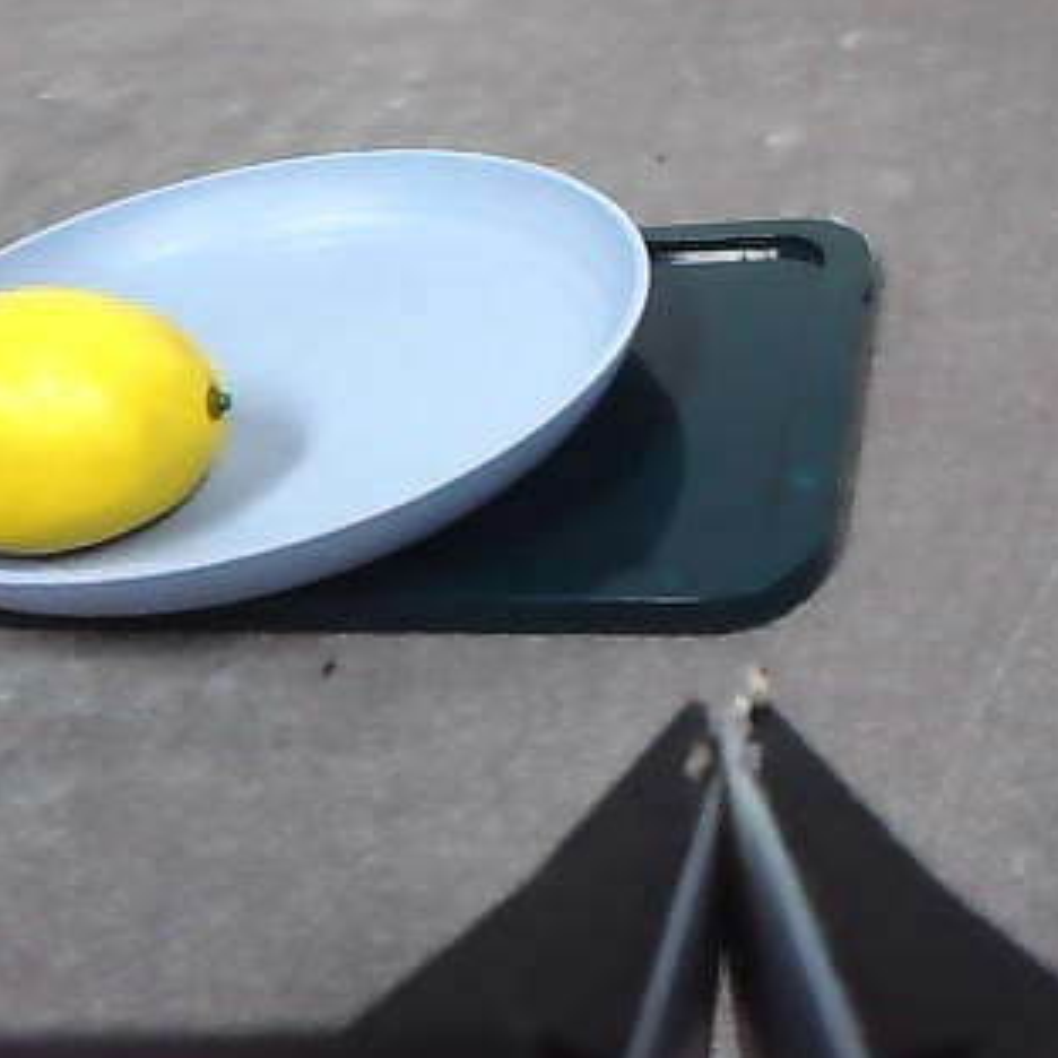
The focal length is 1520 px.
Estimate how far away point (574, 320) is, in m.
0.386
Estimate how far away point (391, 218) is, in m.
0.443
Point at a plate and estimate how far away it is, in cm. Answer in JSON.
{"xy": [415, 317], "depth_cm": 40.7}
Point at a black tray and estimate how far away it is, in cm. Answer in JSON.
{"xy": [686, 510], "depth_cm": 33.6}
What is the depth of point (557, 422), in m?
0.329
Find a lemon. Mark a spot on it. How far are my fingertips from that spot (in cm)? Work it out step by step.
Where the fingertips would meet: at (738, 813), depth ≈ 12.3 cm
Lemon: at (32, 418), depth ≈ 31.0 cm
Forward = object depth - fingertip depth = 31.0 - 12.3 = 18.7 cm
Right of the fingertips ≈ -14.1 cm
Down from the fingertips ≈ -3.5 cm
Straight-line distance = √(forward² + right² + down²) = √(18.7² + (-14.1)² + (-3.5)²) = 23.7 cm
